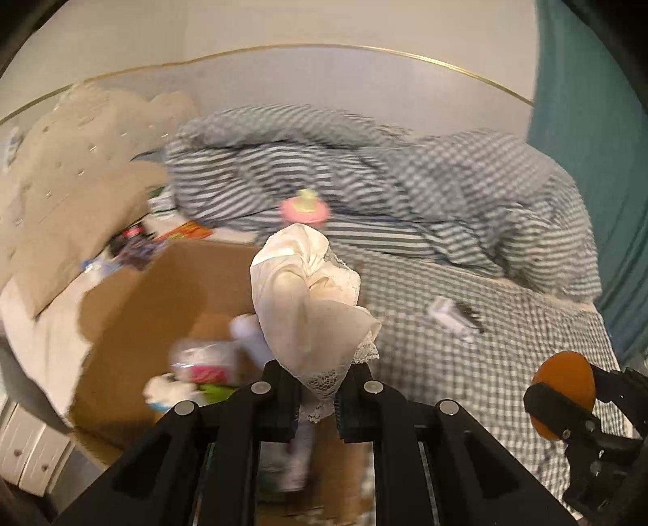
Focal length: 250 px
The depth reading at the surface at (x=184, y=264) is 12.6 in.
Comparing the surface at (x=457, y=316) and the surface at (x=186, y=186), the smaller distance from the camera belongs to the surface at (x=457, y=316).
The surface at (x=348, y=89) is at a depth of 39.6 in.
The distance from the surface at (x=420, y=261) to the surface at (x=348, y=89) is 41.0 in.
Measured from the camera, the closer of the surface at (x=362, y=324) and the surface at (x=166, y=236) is the surface at (x=362, y=324).
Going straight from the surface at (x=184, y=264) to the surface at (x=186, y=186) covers 10.5 in.
